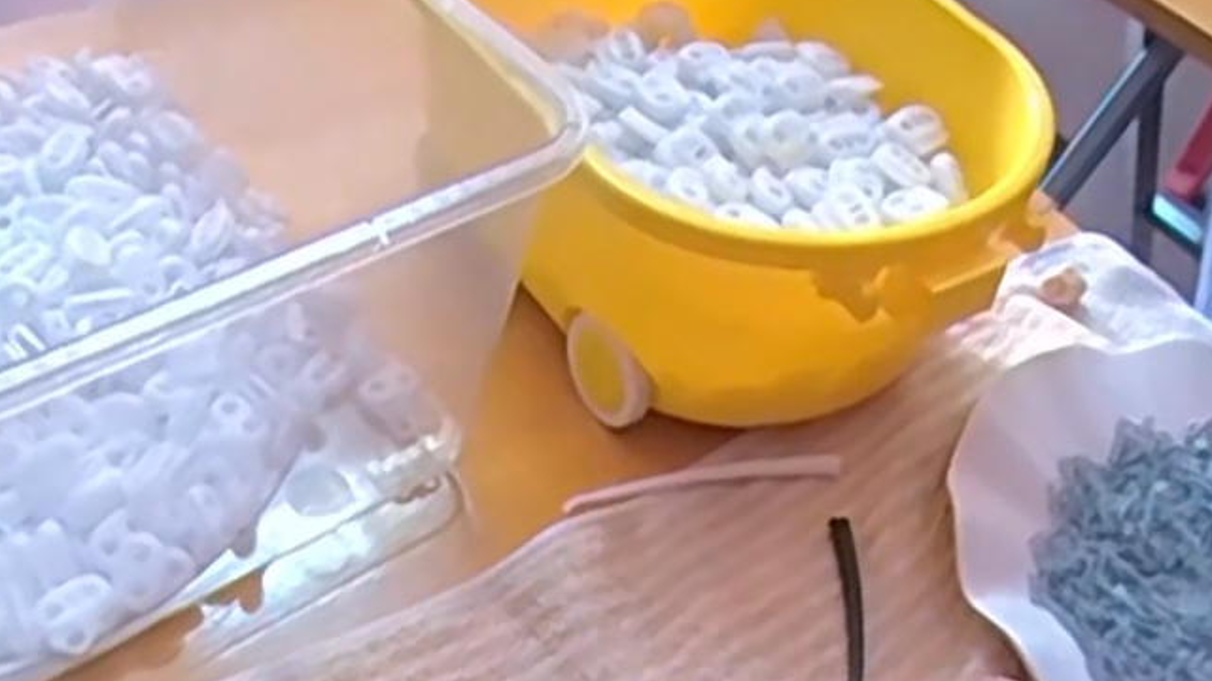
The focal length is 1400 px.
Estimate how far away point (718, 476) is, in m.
0.459
